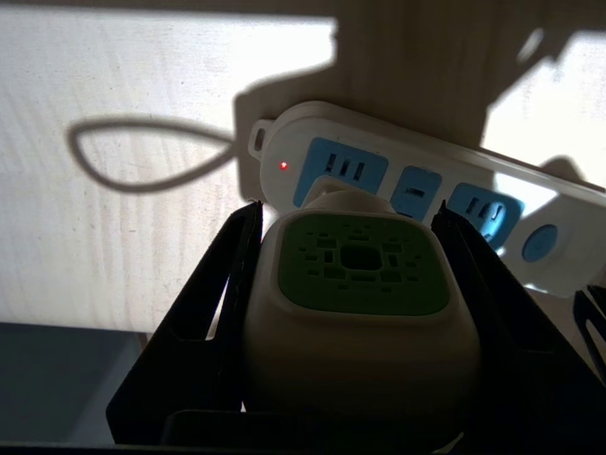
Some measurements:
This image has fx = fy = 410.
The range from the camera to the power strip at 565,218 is 19 centimetres.
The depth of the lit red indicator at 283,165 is 18 centimetres.
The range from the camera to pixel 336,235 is 10 centimetres.
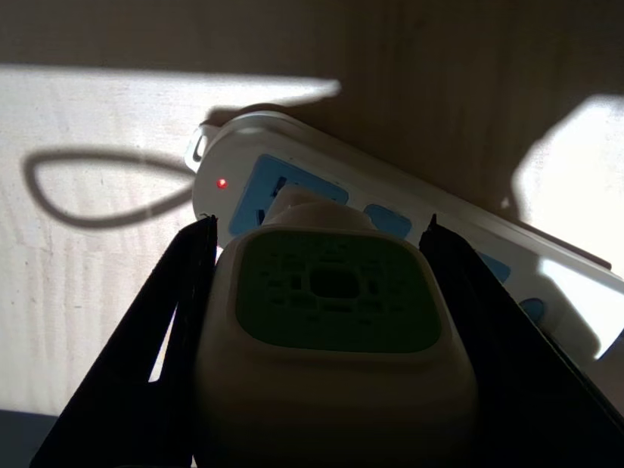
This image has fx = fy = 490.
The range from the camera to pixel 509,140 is 20 centimetres.
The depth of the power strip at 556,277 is 20 centimetres.
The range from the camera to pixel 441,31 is 18 centimetres.
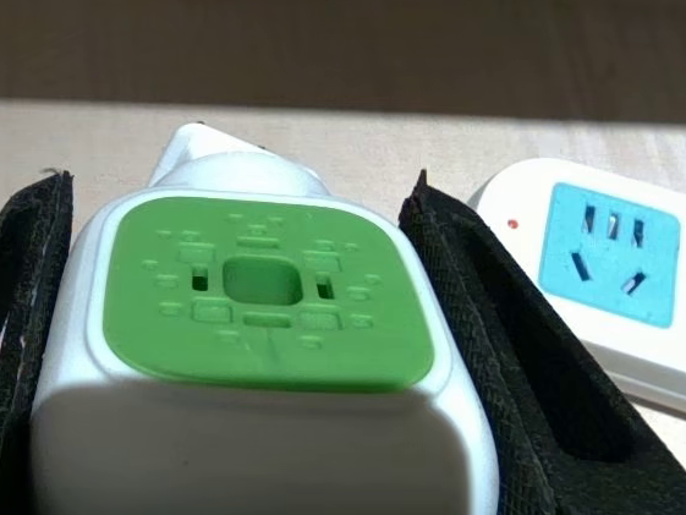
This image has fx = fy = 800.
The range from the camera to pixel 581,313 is 22 centimetres.
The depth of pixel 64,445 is 6 centimetres.
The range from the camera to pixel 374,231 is 9 centimetres.
